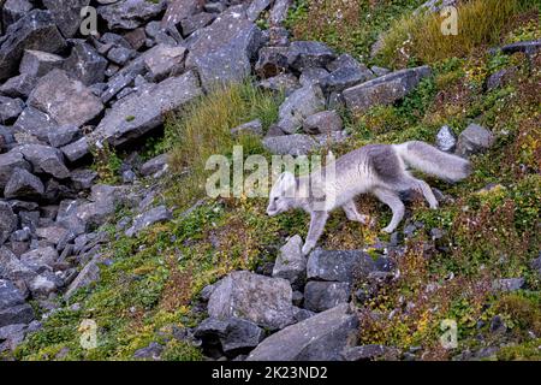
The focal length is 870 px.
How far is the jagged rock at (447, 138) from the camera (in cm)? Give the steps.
Endpoints: (446, 125), (446, 151)
Physical size ≈ 37.1 cm
Size in the image = 151 − 125 = 26 px
Distance = focal length × physical size / size in the image = 870 × 37.1 / 26 = 1241.4 cm
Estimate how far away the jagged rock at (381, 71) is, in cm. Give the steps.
Endpoints: (370, 68), (389, 72)
Physical size ≈ 33.0 cm
Size in the image = √((389 − 370)² + (72 − 68)²) = 19 px
Distance = focal length × physical size / size in the image = 870 × 33.0 / 19 = 1511.1 cm
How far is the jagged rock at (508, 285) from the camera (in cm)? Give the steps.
Endpoints: (491, 285), (524, 282)
Physical size ≈ 34.1 cm
Size in the image = √((524 − 491)² + (285 − 282)²) = 33 px
Distance = focal length × physical size / size in the image = 870 × 34.1 / 33 = 899.0 cm
